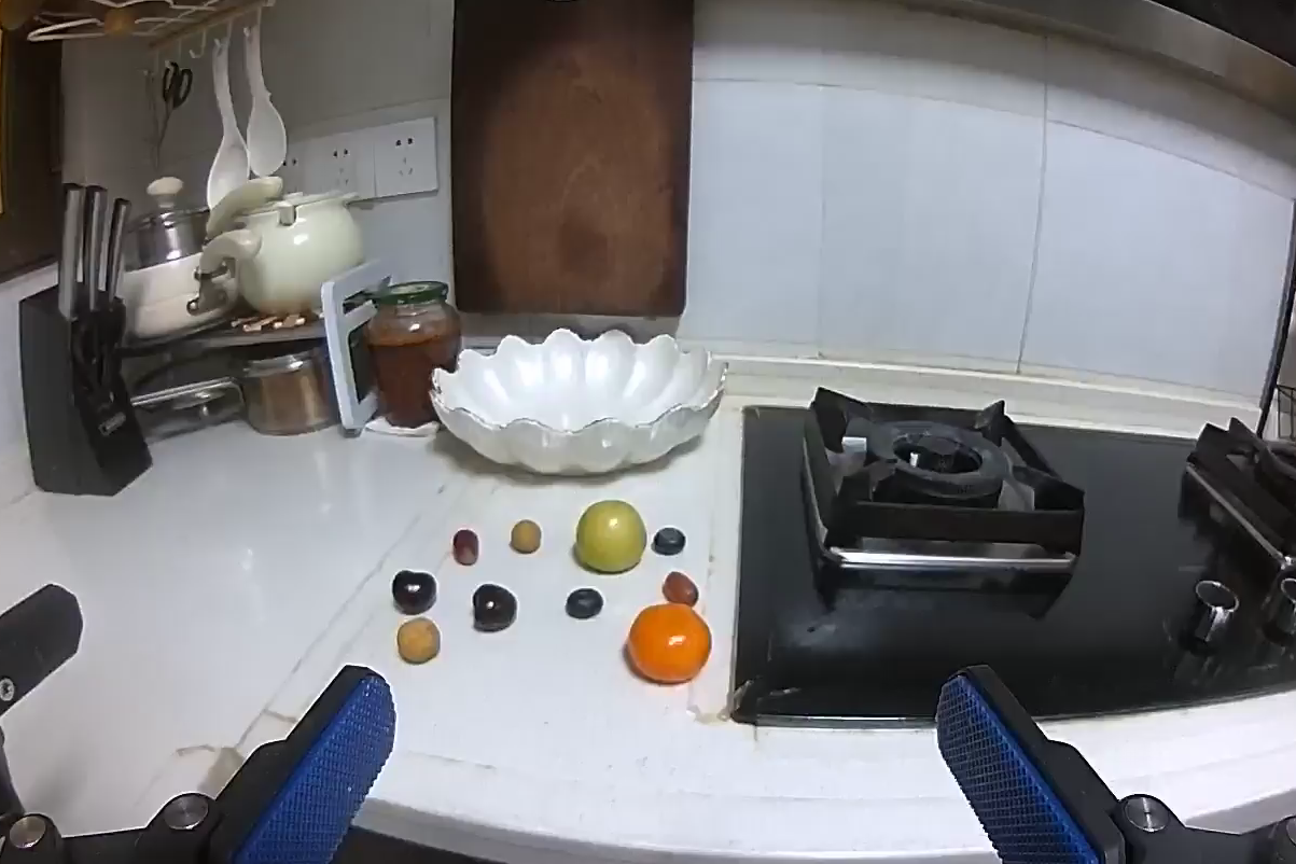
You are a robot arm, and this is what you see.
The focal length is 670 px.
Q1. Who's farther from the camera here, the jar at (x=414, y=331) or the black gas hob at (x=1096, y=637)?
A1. The jar

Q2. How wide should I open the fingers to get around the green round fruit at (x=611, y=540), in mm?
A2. Approximately 47 mm

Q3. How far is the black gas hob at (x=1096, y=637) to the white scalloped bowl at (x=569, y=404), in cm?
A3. Approximately 55.0 cm

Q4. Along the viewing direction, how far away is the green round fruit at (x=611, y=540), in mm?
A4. Approximately 433 mm

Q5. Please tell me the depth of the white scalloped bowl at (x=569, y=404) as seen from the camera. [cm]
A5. Approximately 70.9 cm

